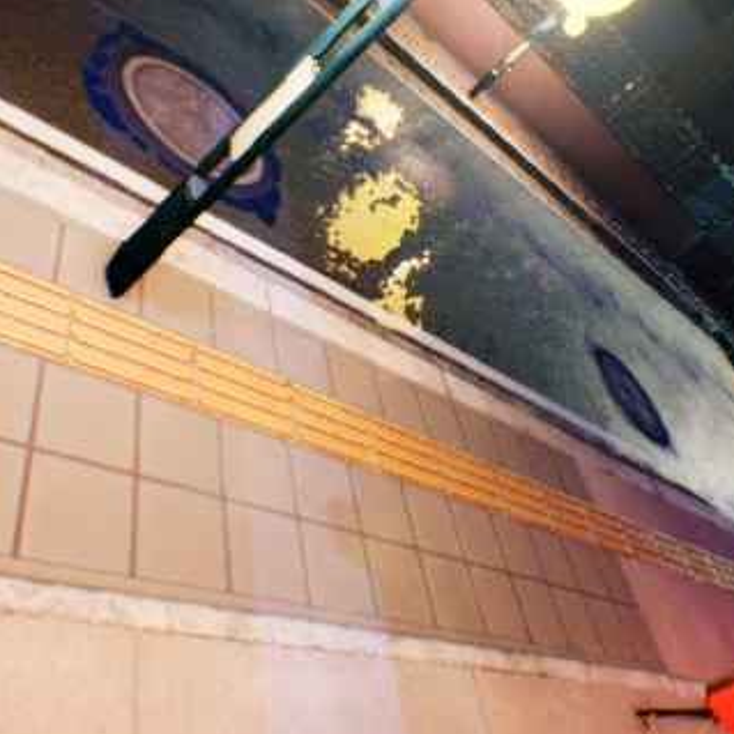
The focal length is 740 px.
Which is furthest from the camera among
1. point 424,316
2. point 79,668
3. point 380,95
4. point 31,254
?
point 380,95

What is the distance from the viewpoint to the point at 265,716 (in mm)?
2357

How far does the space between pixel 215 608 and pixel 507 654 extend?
1547 mm

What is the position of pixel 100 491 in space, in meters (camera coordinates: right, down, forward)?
(-0.80, 0.35, 2.34)

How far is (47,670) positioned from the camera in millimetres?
1971

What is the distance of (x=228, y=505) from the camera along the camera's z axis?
8.82 ft

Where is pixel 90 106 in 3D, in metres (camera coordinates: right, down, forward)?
(-1.45, -1.38, 3.77)

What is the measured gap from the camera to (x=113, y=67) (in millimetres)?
4147

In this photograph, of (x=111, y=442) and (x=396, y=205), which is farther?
(x=396, y=205)

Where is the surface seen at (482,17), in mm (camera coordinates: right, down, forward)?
(1890, -5742, 11252)

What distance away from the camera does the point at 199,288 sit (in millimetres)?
3232

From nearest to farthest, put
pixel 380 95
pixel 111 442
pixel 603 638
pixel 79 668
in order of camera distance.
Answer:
1. pixel 79 668
2. pixel 111 442
3. pixel 603 638
4. pixel 380 95

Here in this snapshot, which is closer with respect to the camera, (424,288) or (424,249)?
(424,288)

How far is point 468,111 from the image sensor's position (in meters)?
10.4

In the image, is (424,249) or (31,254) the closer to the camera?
(31,254)

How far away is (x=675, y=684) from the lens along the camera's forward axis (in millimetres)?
4452

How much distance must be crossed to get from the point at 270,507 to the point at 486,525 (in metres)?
1.47

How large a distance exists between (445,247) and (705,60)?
12.7 metres

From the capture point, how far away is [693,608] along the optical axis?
5328 millimetres

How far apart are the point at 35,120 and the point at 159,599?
232 cm

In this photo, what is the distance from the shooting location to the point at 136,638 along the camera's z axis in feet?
7.17

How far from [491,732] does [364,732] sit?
27.5 inches

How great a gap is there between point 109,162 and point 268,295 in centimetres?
105
